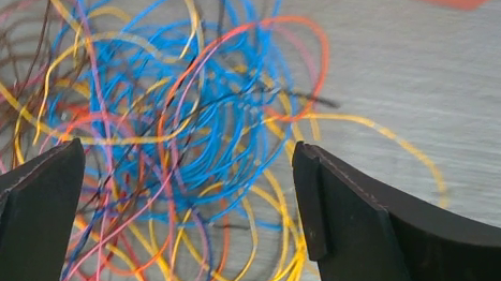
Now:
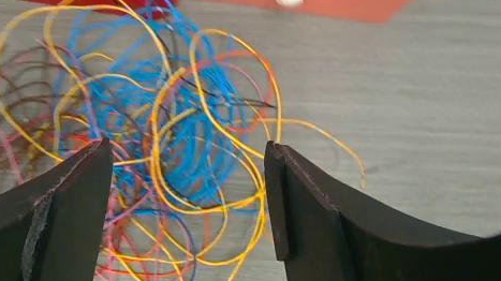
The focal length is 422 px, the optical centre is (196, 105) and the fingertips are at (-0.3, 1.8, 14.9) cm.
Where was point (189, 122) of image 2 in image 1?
[216, 106]
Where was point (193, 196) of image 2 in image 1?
[212, 198]
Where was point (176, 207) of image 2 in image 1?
[189, 209]
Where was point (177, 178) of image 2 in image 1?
[193, 173]
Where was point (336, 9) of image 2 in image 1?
out of view
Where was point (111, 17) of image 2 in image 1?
out of view
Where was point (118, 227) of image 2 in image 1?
[113, 227]
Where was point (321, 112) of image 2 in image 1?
[383, 112]
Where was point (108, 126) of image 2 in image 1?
[115, 99]
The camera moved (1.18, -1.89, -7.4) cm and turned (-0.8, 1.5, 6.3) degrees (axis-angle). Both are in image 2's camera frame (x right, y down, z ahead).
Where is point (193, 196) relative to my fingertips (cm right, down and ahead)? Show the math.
Same point in image 1: (212, 198)
Lens distortion: small
Corrected for the turn = (212, 198) rotated by (0.8, -1.5, -6.3) degrees = (211, 190)
Parallax in x = 211 − 193 = 18 px
Pixels from centre = 211 − 196 = 15 px
Depth = (focal length × move right − pixels from centre × move ahead) ÷ parallax = (422 × 1.18 − 15 × (-7.4)) ÷ 18 = (497.96 − (-111)) ÷ 18 = 608.96 ÷ 18 = 33.8 cm
Right of the camera = (x − centre x) × depth ÷ focal length = (193 − 196) × 33.8 ÷ 422 = -0.2 cm
Down from the camera = (y − centre y) × depth ÷ focal length = (196 − 105) × 33.8 ÷ 422 = 7.3 cm
From the fingertips = (right, down, depth) − fingertips = (-0.2, 7.3, 33.8) − (-0.3, 1.8, 14.9) = (0.1, 5.5, 18.9) cm
Between the fingers? no
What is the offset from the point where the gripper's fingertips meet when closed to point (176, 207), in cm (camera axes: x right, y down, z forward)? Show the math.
Same point in image 1: (189, 209)
Lens distortion: small
Corrected for the turn = (189, 209) rotated by (0.8, -1.5, -6.3) degrees = (189, 204)
Parallax in x = 189 − 176 = 13 px
Pixels from centre = 189 − 196 = -7 px
Depth = (focal length × move right − pixels from centre × move ahead) ÷ parallax = (422 × 1.18 − (-7) × (-7.4)) ÷ 13 = (497.96 − 51.8) ÷ 13 = 446.16 ÷ 13 = 34.3 cm
Right of the camera = (x − centre x) × depth ÷ focal length = (176 − 196) × 34.3 ÷ 422 = -1.6 cm
Down from the camera = (y − centre y) × depth ÷ focal length = (207 − 105) × 34.3 ÷ 422 = 8.3 cm
From the fingertips = (right, down, depth) − fingertips = (-1.6, 8.3, 34.3) − (-0.3, 1.8, 14.9) = (-1.3, 6.5, 19.4) cm
Between the fingers? no
